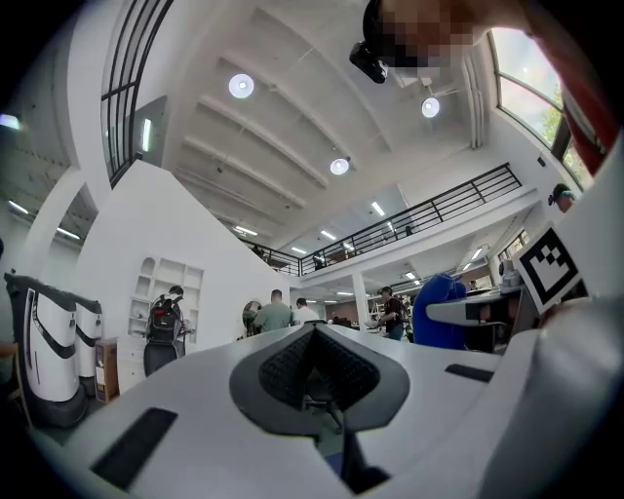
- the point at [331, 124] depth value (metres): 3.236
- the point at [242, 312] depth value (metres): 2.302
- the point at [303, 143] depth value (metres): 3.823
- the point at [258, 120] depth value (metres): 3.095
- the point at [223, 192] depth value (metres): 4.829
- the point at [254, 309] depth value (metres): 2.500
